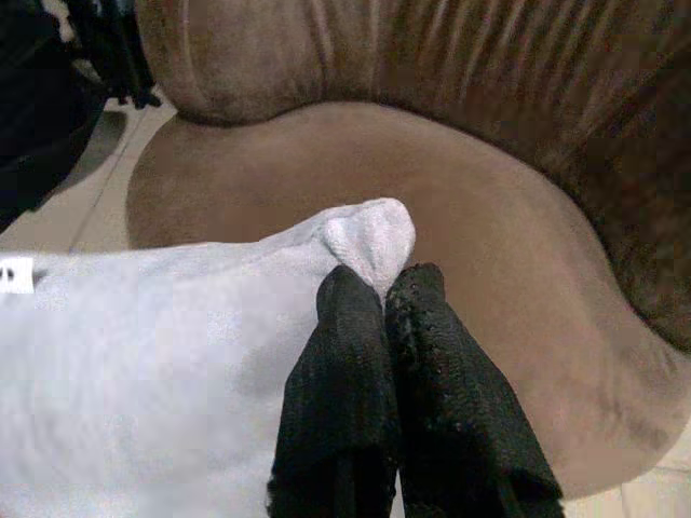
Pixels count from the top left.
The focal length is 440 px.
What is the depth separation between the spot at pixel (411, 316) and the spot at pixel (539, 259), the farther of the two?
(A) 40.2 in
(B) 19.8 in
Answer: B
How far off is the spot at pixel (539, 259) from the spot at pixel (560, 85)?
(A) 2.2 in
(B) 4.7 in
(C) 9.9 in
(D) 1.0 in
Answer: C
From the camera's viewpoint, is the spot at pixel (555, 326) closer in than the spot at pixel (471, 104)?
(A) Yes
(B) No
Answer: A
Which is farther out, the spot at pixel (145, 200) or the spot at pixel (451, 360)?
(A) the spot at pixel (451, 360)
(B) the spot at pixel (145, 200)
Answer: B
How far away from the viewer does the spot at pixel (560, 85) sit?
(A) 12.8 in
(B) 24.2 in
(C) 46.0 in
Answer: B
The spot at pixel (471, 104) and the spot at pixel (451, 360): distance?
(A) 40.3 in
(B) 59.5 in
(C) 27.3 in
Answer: C
